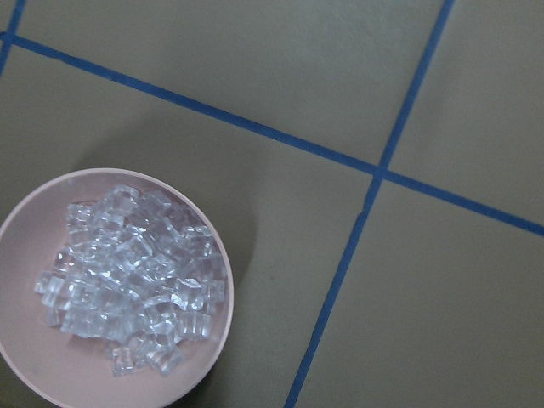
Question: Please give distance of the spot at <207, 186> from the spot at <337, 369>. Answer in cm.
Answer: Roughly 23.1 centimetres

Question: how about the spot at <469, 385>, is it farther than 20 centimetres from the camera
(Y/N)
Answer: Y

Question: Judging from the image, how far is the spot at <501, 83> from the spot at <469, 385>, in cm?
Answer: Roughly 30.6 centimetres

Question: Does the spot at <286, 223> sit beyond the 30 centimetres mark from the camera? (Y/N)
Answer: Y

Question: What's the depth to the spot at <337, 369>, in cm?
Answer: Roughly 40.5 centimetres

